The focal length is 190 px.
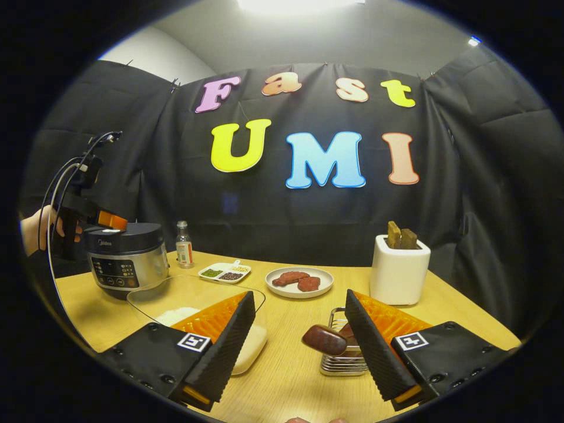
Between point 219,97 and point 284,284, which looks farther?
point 219,97

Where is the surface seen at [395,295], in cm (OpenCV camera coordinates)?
(24.7, 21.5, 32.3)

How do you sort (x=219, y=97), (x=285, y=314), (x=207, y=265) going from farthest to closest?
(x=219, y=97) > (x=207, y=265) > (x=285, y=314)

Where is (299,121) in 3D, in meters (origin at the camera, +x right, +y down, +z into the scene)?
(0.076, -0.488, 0.805)

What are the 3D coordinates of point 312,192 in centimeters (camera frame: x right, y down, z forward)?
(12.9, -9.2, 78.1)

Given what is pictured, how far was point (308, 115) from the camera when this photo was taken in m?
0.80

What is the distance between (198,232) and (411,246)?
0.88 m

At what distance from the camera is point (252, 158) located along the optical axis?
2.670 feet

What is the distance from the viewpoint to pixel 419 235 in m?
0.69

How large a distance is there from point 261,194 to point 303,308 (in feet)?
1.88

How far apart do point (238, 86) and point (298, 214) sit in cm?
93.1

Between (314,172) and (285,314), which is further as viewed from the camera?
(314,172)

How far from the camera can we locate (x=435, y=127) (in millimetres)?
661

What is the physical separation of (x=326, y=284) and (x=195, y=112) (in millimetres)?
1163

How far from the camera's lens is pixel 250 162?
81.4 cm

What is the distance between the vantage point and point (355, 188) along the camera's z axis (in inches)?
29.58

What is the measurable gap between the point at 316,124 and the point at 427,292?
0.88 m

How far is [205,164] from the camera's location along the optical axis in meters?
0.85

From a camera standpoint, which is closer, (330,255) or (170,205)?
(330,255)

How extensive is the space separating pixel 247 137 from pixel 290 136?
0.21 m

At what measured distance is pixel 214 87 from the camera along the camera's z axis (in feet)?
2.88

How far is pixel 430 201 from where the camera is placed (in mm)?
671

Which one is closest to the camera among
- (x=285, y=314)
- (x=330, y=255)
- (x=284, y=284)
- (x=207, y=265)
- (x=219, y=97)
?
(x=285, y=314)
